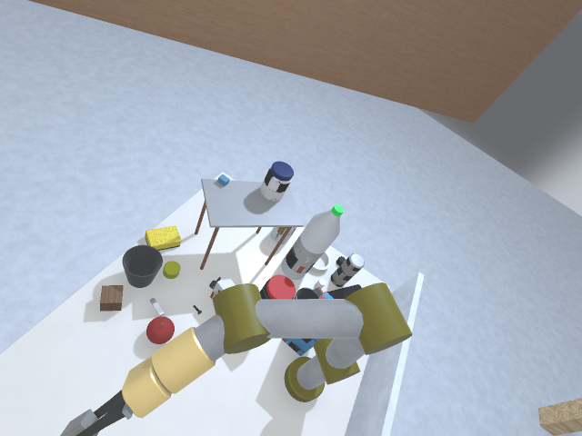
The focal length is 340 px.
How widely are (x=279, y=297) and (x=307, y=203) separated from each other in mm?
1855

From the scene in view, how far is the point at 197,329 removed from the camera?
531 millimetres

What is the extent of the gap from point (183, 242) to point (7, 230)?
1313mm

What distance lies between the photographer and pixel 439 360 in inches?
88.73

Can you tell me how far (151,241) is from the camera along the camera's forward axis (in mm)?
935

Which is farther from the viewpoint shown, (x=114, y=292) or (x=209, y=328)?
(x=114, y=292)

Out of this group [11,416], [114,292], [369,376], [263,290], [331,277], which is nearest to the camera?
[11,416]

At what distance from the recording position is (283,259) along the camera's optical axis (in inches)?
43.37

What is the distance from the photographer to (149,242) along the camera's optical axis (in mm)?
933

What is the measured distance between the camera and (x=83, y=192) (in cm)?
200.5

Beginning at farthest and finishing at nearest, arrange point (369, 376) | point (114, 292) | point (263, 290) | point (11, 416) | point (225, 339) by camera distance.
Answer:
1. point (369, 376)
2. point (263, 290)
3. point (114, 292)
4. point (11, 416)
5. point (225, 339)

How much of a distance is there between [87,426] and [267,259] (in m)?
0.629

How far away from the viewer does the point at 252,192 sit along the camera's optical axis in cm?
92.0

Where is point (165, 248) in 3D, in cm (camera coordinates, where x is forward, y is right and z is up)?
(96.8, -35.9, -8.7)

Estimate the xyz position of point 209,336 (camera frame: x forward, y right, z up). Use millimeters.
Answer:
(517, -124, -181)

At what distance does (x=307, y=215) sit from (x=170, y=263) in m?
1.762

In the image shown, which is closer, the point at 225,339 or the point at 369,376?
the point at 225,339

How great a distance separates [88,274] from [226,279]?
121.1 centimetres

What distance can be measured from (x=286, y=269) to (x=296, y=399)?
0.364 metres

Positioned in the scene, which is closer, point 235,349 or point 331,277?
point 235,349

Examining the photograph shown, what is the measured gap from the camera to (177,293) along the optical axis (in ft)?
2.975

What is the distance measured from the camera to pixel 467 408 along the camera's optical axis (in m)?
2.109

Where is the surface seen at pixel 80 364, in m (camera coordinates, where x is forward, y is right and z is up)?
(0.729, -0.452, -0.315)
